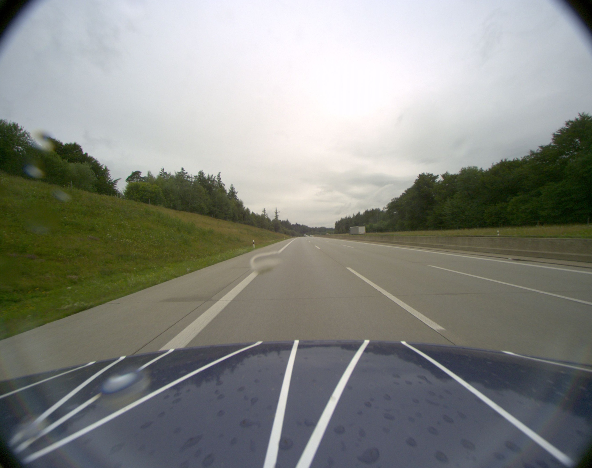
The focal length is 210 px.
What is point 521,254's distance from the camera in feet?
34.7

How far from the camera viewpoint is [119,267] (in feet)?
34.9

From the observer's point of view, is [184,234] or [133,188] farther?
[133,188]

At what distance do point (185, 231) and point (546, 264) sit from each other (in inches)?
1106

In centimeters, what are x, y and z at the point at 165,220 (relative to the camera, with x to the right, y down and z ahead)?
(-1635, -201, 2587)

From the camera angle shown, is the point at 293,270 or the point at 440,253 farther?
the point at 440,253

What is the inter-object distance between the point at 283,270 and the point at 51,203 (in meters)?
19.5

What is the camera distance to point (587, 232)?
23.4 metres

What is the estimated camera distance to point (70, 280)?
8066mm

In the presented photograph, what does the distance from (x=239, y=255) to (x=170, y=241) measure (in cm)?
703

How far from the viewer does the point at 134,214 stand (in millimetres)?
22322

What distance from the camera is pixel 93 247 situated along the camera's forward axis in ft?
38.2

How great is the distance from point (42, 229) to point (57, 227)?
1195mm

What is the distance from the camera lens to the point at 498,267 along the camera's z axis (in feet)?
29.3

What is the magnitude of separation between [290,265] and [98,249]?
10.9m

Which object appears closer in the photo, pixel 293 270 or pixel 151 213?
pixel 293 270

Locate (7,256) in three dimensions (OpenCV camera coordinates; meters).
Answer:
(-11.06, 0.77, 7.94)

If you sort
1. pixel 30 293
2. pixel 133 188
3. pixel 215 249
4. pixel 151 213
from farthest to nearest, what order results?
1. pixel 133 188
2. pixel 151 213
3. pixel 215 249
4. pixel 30 293

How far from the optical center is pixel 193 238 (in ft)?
75.1

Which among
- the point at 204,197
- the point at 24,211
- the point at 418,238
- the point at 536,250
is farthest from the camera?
the point at 204,197

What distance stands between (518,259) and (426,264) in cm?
471

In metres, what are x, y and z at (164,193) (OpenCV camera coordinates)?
(-31.77, -10.22, 49.70)

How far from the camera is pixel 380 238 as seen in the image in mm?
29303
